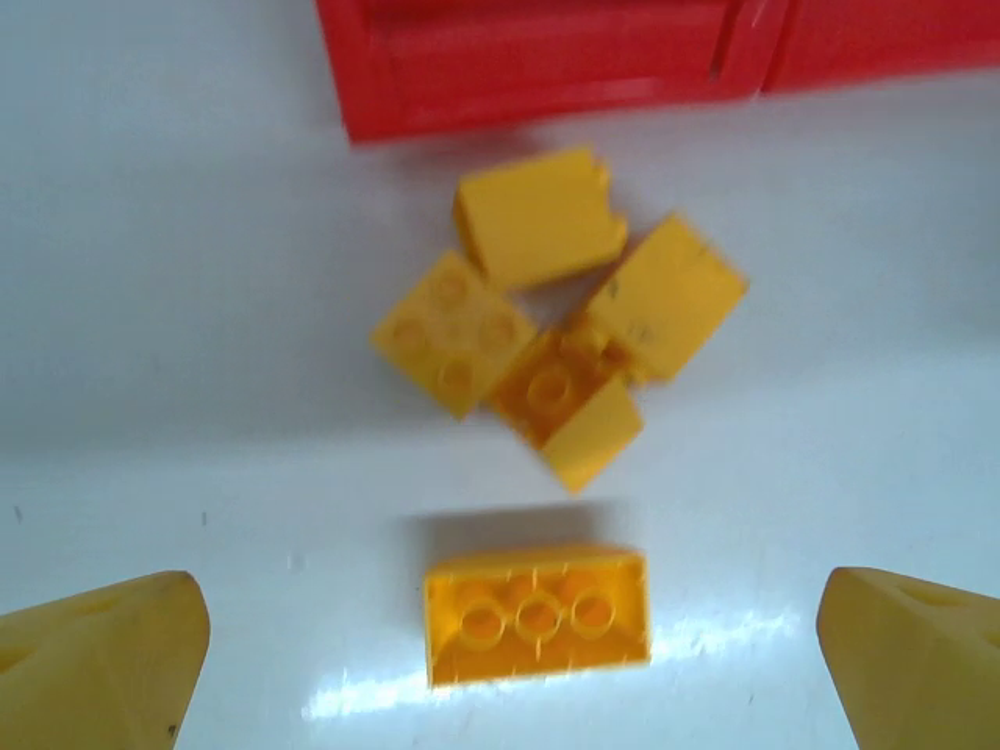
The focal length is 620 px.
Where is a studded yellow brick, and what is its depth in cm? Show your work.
Position in the image: (672, 292)
Opposite edges: (609, 360), (711, 250)
Apparent span = sqrt((711 - 609)^2 + (360 - 250)^2) = 150 px
Physical span ≈ 4.2 cm
Distance = focal length * physical span / apparent span = 620 * 4.2 / 150 = 17.4 cm
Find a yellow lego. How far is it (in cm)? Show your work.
Position in the image: (564, 608)
Opposite edges: (427, 624), (646, 599)
Apparent span = sqrt((646 - 427)^2 + (624 - 599)^2) = 220 px
Physical span ≈ 6.4 cm
Distance = focal length * physical span / apparent span = 620 * 6.4 / 220 = 18.0 cm
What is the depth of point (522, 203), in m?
0.167
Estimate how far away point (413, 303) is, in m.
0.154
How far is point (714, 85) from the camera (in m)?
0.177
